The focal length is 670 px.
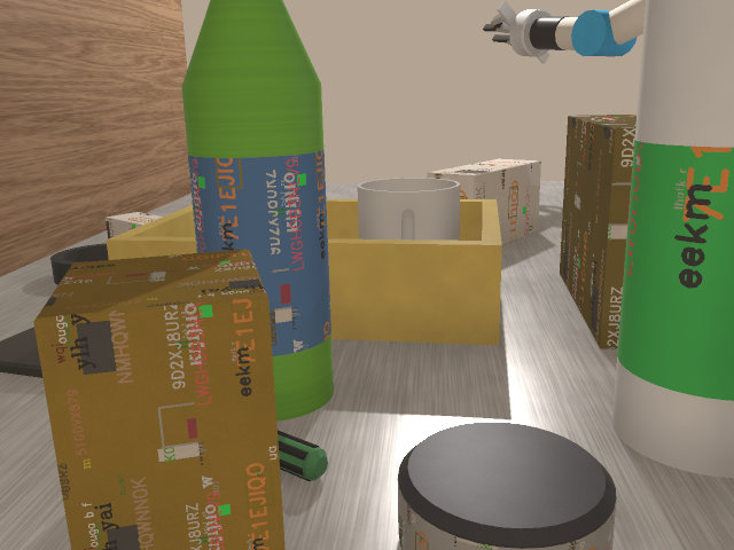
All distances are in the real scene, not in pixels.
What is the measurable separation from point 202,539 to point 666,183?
24.5cm

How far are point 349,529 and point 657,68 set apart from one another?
246mm

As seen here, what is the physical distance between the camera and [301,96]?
1.148ft

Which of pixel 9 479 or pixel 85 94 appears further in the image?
pixel 85 94

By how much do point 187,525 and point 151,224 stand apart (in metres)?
0.40

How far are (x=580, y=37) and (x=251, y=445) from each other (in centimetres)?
85.0

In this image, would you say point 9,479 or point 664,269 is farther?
point 9,479

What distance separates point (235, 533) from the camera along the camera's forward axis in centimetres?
22.9

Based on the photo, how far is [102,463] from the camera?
8.31 inches

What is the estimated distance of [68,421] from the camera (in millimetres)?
205

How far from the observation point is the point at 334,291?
0.50 metres

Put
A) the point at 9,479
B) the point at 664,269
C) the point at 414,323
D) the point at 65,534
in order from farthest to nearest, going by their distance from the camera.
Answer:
the point at 414,323, the point at 9,479, the point at 664,269, the point at 65,534

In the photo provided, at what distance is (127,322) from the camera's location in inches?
7.95

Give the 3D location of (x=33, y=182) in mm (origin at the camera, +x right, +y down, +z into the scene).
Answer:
(-408, -113, 823)

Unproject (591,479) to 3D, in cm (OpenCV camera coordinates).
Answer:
(8.7, 7.9, 25.9)

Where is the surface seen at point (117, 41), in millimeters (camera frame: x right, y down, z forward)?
(-386, -362, 1042)

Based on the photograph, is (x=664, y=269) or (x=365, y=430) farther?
(x=365, y=430)

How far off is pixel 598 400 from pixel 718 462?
0.290 ft

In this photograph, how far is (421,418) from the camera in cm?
38.4

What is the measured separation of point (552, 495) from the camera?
0.820 feet

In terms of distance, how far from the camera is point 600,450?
346 mm

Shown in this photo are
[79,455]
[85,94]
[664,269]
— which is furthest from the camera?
[85,94]

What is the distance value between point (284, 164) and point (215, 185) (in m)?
0.04
